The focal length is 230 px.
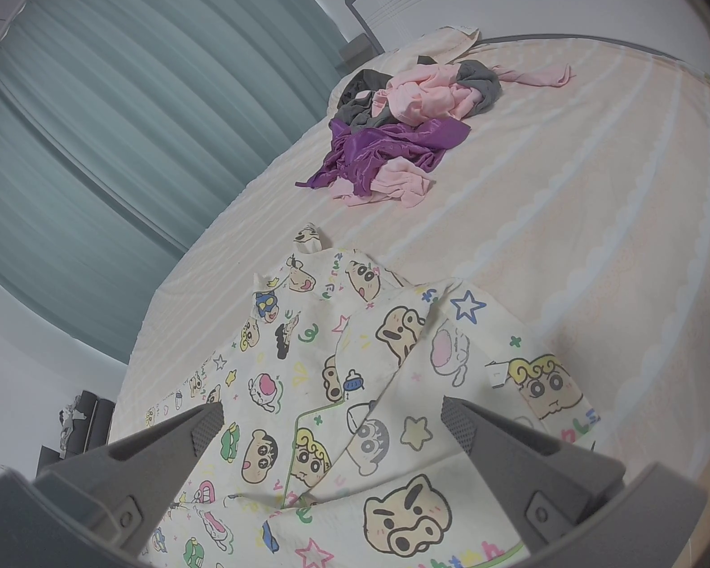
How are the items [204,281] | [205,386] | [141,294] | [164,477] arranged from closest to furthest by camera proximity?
[164,477]
[205,386]
[204,281]
[141,294]

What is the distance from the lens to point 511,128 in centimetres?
25.6

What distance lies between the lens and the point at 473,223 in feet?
0.715

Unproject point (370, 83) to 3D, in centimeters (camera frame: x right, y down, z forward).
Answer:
(5.0, -48.5, 46.1)

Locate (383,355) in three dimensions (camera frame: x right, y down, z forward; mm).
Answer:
(23, 56, 180)

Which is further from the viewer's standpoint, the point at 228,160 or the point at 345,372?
the point at 228,160

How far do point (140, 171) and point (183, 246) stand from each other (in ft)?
1.900

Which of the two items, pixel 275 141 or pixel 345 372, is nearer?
pixel 345 372

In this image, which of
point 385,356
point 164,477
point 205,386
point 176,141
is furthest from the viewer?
point 176,141

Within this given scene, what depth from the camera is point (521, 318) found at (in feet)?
0.489

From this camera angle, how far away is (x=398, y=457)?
13.6 cm

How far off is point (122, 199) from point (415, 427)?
1.831 meters

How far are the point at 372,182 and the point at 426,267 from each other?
0.469 feet

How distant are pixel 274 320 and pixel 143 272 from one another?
1735 mm

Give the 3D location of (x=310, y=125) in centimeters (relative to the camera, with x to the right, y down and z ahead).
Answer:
(-26.0, -100.0, 128.3)

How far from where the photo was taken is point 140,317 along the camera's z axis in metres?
1.424

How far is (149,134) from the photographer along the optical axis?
34.94 inches

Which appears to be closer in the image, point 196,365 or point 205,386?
point 205,386

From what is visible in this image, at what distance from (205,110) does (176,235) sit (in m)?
0.818

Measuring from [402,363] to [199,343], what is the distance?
40.9cm

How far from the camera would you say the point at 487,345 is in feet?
0.487

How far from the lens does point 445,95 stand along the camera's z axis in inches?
11.56

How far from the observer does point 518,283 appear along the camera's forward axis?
0.164m
